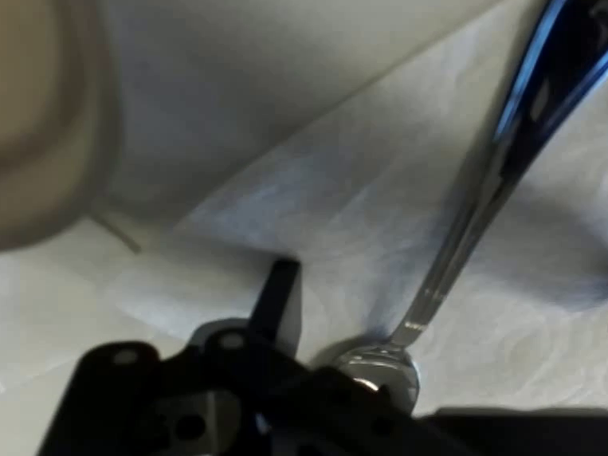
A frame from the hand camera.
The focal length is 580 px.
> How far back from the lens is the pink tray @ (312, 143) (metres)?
I can't answer that: there isn't a pink tray in the photo.
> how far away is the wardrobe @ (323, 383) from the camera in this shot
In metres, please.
I can't spot any wardrobe.
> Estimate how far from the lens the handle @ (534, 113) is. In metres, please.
0.115 meters
